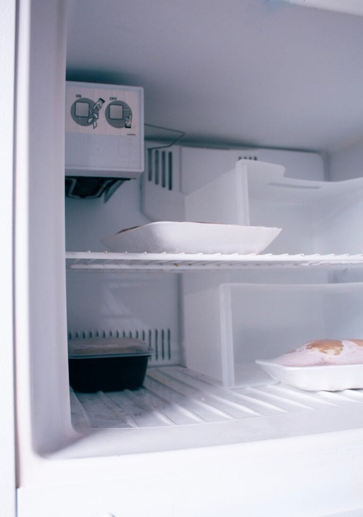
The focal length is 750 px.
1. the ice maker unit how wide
Probably around 11.2 cm.
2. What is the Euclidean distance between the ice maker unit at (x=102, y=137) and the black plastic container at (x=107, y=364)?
approx 33.4 cm
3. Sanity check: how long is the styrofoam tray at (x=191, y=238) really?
Looks like 24.5 cm.
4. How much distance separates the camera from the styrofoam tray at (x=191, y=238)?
Looks like 102.3 cm.
